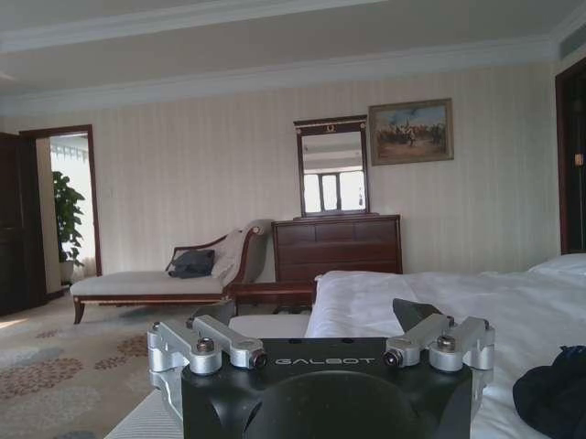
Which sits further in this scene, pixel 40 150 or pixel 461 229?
pixel 40 150

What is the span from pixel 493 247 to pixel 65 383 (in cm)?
367.0

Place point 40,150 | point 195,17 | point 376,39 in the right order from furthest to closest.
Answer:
1. point 40,150
2. point 376,39
3. point 195,17

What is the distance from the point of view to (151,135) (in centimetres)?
395.9

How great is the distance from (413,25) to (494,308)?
111.33 inches

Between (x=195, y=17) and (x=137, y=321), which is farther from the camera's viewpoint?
(x=137, y=321)

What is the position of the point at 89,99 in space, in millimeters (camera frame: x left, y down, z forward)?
(2324, -1425, 4046)

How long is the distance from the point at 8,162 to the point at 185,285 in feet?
8.72

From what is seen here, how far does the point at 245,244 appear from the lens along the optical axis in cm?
308.3

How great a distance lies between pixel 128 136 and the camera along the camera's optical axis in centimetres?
399.8

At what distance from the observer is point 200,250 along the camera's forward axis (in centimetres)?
371.5

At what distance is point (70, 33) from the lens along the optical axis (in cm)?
298.1

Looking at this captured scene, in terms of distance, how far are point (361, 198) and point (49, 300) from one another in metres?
3.96

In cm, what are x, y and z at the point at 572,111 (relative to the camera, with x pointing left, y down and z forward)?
(-252.1, -103.6, 324.7)

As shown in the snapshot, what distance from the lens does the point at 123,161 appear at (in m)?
4.01

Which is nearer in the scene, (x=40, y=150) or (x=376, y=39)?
(x=376, y=39)

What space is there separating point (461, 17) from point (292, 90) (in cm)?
163.1

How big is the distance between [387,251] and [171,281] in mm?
1952

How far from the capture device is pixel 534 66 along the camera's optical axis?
134.48 inches

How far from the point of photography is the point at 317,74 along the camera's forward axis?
145.44 inches

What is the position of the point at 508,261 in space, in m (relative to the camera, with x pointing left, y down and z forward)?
(-2.092, 0.354, 3.509)

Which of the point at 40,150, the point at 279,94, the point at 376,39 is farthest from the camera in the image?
the point at 40,150

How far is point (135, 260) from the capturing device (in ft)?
13.22
